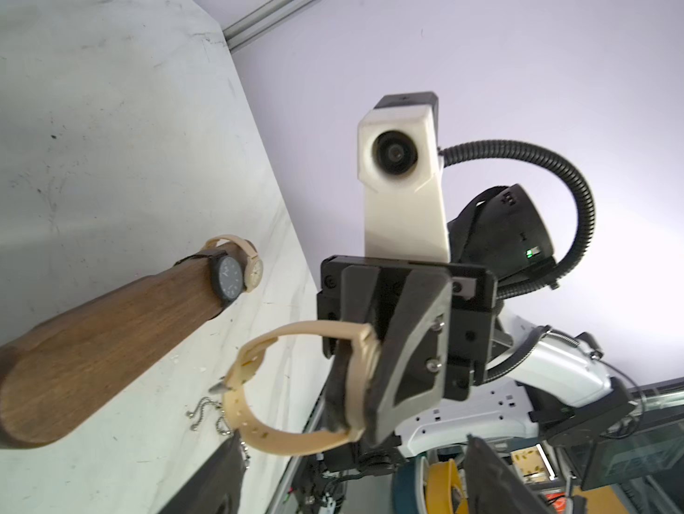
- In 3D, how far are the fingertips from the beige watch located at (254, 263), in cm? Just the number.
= 27.3
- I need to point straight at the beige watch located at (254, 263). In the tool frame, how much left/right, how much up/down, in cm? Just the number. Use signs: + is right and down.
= -11.0, 5.3
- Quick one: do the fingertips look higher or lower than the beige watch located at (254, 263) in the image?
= lower
